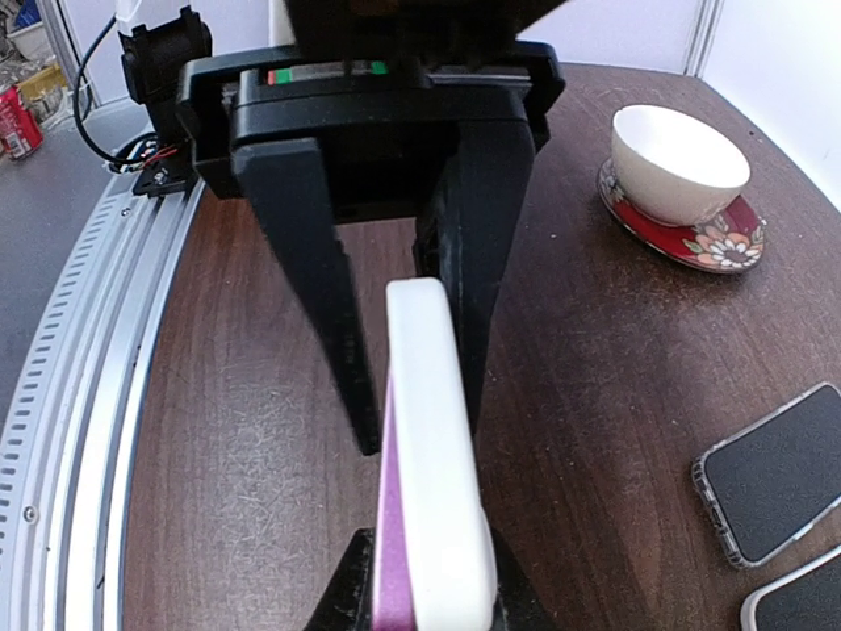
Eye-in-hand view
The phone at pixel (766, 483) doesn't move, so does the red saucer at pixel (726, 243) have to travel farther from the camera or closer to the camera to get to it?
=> closer
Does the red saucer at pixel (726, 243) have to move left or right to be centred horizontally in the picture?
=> left
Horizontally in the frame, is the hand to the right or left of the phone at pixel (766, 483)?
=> left
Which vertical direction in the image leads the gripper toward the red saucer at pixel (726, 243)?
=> up
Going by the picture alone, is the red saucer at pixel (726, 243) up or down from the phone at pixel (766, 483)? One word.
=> up
